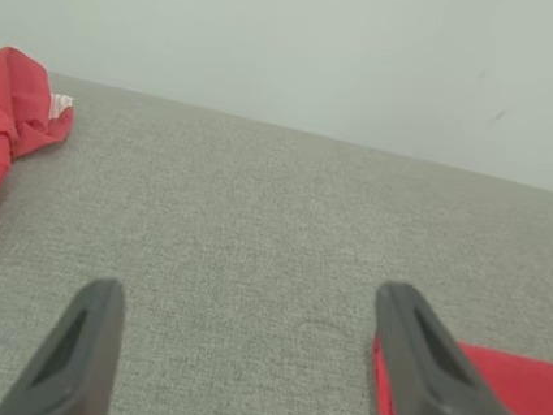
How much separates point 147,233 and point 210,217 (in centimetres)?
3.6

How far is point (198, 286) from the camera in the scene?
0.264 m

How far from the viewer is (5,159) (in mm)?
276

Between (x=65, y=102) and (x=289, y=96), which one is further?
(x=289, y=96)

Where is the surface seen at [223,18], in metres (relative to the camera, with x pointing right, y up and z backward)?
(-0.050, 0.178, -0.618)

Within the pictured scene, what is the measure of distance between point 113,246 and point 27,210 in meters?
0.046

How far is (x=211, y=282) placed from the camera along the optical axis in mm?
268

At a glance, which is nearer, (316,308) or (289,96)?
(316,308)

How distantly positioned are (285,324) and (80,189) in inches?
5.02

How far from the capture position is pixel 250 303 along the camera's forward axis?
262 mm

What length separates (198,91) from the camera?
64.7 cm

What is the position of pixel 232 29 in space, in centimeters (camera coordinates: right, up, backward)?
(-4.2, 16.9, -62.2)

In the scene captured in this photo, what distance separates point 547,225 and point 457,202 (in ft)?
0.196

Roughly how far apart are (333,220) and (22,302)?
0.554 ft

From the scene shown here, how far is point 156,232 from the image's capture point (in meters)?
0.291

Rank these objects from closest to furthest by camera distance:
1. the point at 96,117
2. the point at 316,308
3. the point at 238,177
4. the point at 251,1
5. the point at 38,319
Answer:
the point at 38,319 → the point at 316,308 → the point at 238,177 → the point at 96,117 → the point at 251,1

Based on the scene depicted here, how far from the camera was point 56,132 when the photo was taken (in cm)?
35.1

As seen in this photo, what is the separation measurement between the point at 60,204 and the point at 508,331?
0.215 metres

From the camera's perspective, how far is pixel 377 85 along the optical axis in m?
0.647

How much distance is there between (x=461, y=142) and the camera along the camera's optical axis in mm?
673

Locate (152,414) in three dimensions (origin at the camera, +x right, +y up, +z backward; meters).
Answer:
(-0.041, -0.070, -0.205)

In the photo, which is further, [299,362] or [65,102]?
[65,102]

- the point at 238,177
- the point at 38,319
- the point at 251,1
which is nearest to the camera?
the point at 38,319
